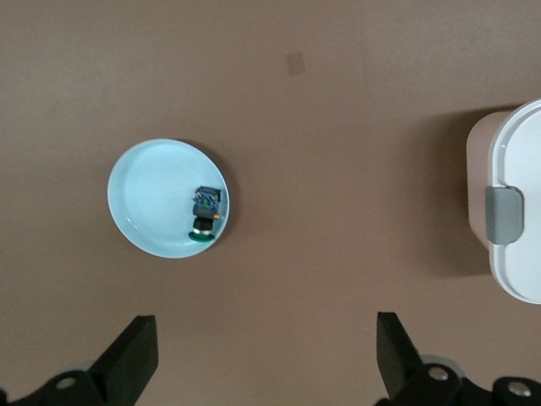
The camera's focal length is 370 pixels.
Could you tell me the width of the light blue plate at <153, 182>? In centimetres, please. 18.4
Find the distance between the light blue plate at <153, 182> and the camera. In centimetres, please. 56.9
